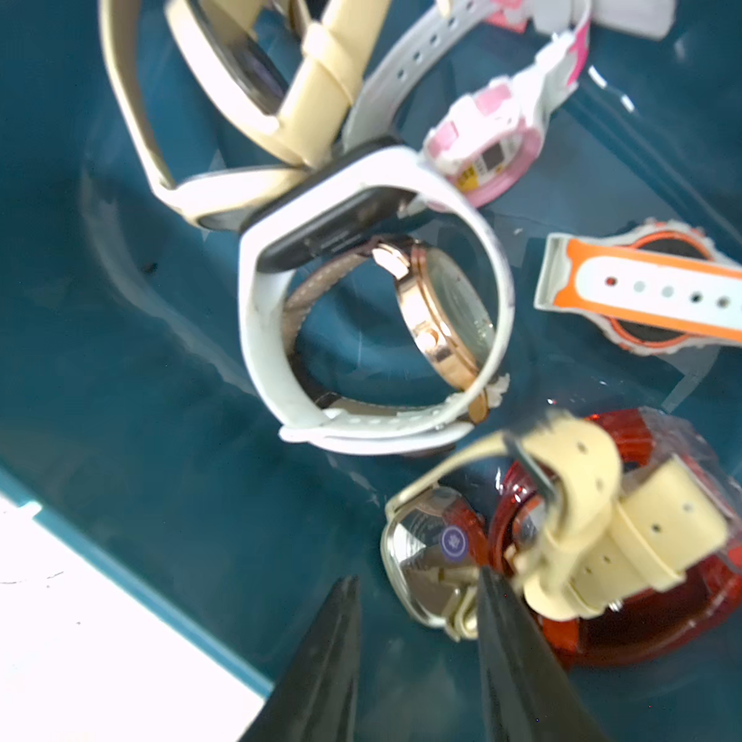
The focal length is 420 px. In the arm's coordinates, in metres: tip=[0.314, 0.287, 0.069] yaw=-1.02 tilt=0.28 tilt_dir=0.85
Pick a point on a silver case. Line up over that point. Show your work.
Silver case: pixel (428, 559)
Going straight down, the gripper lands at: (425, 525)
Offset right in the image ≈ 0.001 m
Offset up in the image ≈ -0.009 m
Image right, in the arm's axes = (cos(yaw), sin(yaw)) = (cos(-1.02), sin(-1.02)) = (0.523, -0.852)
Image up, in the arm's axes = (-sin(yaw), cos(yaw)) = (0.852, 0.523)
Move = offset right × image right + offset up × image up = 0.001 × (0.523, -0.852) + (-0.009) × (0.852, 0.523) = (-0.007, -0.006) m
Target = tip + move = (0.314, 0.287) + (-0.007, -0.006) = (0.307, 0.281) m
Distance to move = √((-0.007)² + (-0.006)²) = 0.009 m
Lined up before the move (within 0.02 m)? 0.009 < 0.02, so yes
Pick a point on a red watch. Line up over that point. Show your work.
Red watch: pixel (663, 616)
Going straight down, the gripper lands at: (425, 525)
Offset right in the image ≈ 0.071 m
Offset up in the image ≈ -0.024 m
Image right, in the arm's axes = (cos(yaw), sin(yaw)) = (cos(-1.02), sin(-1.02)) = (0.523, -0.852)
Image up, in the arm's axes = (-sin(yaw), cos(yaw)) = (0.852, 0.523)
Move = offset right × image right + offset up × image up = 0.071 × (0.523, -0.852) + (-0.024) × (0.852, 0.523) = (0.017, -0.073) m
Target = tip + move = (0.314, 0.287) + (0.017, -0.073) = (0.331, 0.214) m
Distance to move = √(0.017² + (-0.073)²) = 0.075 m
Lined up before the move (within 0.02 m)? 0.075 ≥ 0.02, so no
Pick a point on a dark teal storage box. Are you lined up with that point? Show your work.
Dark teal storage box: pixel (20, 384)
Going straight down, the gripper lands at: (425, 525)
Offset right in the image ≈ -0.097 m
Offset up in the image ≈ 0.043 m
Image right, in the arm's axes = (cos(yaw), sin(yaw)) = (cos(-1.02), sin(-1.02)) = (0.523, -0.852)
Image up, in the arm's axes = (-sin(yaw), cos(yaw)) = (0.852, 0.523)
Move = offset right × image right + offset up × image up = -0.097 × (0.523, -0.852) + 0.043 × (0.852, 0.523) = (-0.014, 0.105) m
Target = tip + move = (0.314, 0.287) + (-0.014, 0.105) = (0.300, 0.392) m
Distance to move = √((-0.014)² + 0.105²) = 0.106 m
Lined up (within 0.02 m)? 0.106 ≥ 0.02, so no
